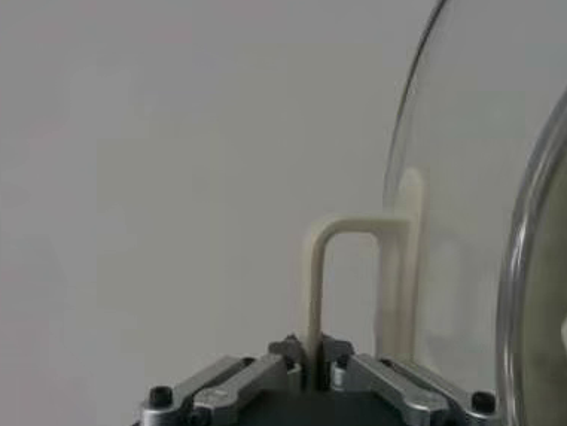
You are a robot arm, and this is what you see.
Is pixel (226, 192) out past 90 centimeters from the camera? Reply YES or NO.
NO.

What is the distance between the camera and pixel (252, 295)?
About 50.0 centimeters from the camera.

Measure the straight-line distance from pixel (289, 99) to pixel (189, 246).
approx 17.6 centimeters

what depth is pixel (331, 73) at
Somewhere near 46.6 centimeters.

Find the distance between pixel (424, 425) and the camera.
Looks like 14.6 centimeters.

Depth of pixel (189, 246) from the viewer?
Somewhere near 49.5 centimeters.

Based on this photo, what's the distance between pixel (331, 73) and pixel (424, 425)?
37.5 centimeters or so.

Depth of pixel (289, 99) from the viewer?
About 47.1 centimeters from the camera.

